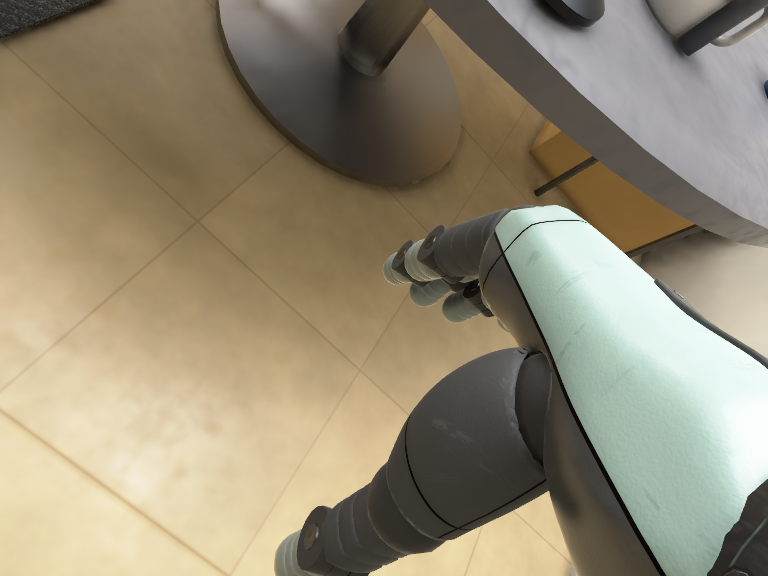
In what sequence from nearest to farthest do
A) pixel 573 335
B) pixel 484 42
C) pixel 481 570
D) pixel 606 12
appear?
pixel 573 335
pixel 484 42
pixel 606 12
pixel 481 570

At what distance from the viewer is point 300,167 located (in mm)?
1197

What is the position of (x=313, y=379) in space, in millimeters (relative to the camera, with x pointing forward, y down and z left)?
(1037, 186, 143)

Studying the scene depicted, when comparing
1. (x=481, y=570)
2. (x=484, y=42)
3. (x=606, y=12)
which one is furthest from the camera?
(x=481, y=570)

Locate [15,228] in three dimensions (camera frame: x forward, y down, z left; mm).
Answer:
(824, -96, 594)

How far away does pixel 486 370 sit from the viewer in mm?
101

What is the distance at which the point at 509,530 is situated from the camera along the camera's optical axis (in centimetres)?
119.8

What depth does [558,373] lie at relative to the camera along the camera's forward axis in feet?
0.29

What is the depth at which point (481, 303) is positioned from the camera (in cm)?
21.7

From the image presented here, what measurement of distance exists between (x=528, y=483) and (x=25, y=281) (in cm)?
92.8

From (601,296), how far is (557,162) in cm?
182.3

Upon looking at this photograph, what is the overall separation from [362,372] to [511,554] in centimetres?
55.4

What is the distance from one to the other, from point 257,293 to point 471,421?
3.182 ft

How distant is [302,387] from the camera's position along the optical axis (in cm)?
101.8

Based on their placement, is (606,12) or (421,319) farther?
(421,319)

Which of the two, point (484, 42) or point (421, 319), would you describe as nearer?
point (484, 42)

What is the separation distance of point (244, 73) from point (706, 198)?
0.99 meters

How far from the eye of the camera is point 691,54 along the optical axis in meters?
0.55

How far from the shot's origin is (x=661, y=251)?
1958mm

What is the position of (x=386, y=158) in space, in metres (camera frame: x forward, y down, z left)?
(1.329, -0.337, -0.007)

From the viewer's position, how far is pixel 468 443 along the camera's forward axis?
0.321 feet

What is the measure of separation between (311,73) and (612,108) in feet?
3.23

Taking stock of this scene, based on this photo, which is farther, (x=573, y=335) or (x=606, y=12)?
(x=606, y=12)
